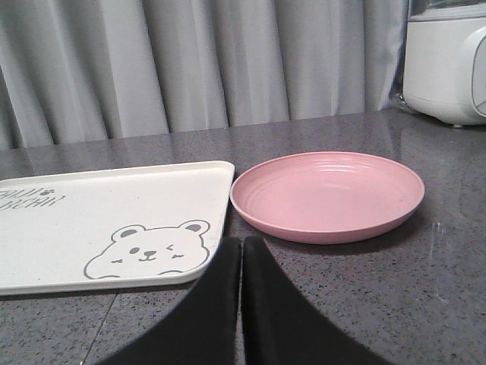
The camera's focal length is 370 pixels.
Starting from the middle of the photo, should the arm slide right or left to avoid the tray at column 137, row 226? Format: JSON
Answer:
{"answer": "right"}
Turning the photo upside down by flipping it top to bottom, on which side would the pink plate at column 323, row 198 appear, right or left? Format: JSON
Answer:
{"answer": "right"}
